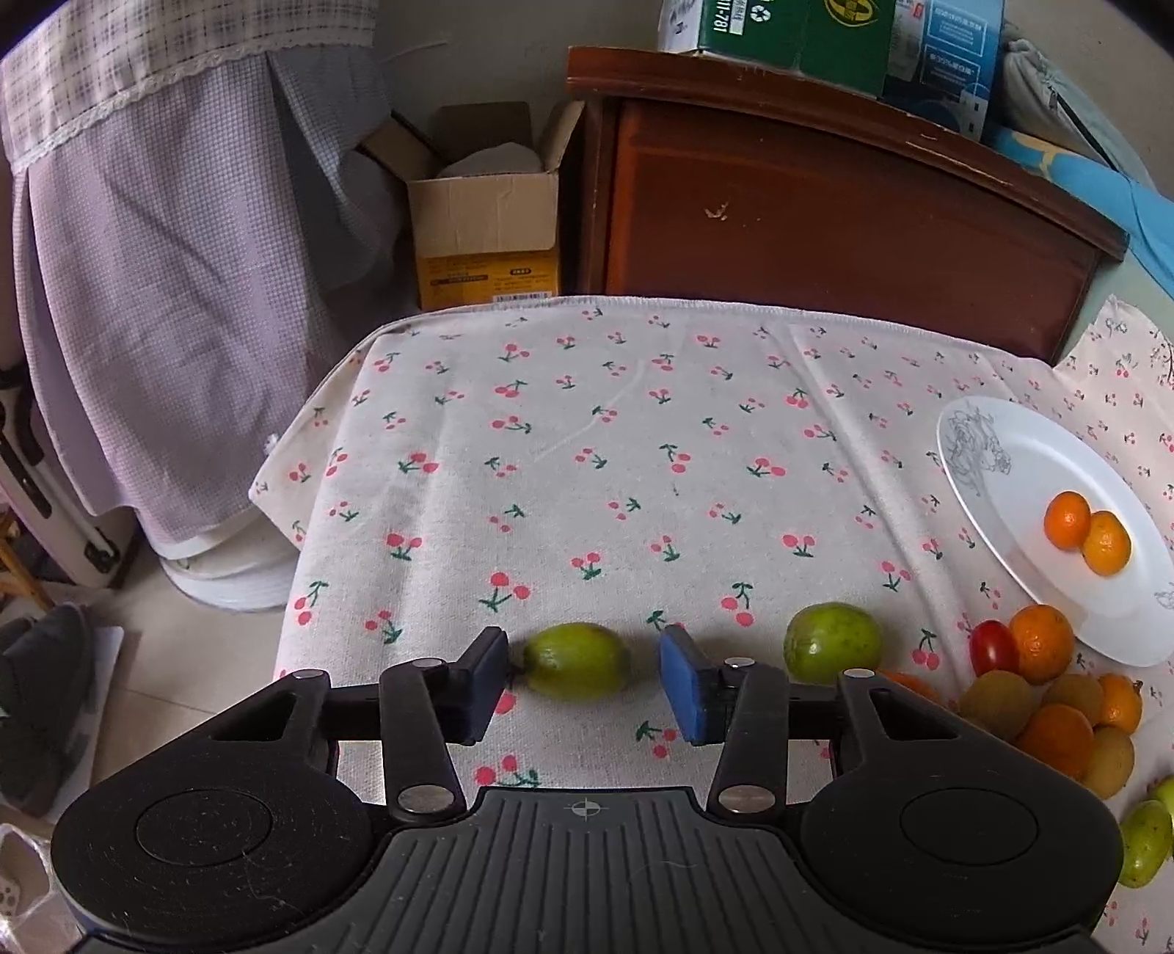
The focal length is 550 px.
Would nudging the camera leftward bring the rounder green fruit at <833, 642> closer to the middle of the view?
no
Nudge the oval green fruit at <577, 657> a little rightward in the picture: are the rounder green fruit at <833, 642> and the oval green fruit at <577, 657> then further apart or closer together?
closer together
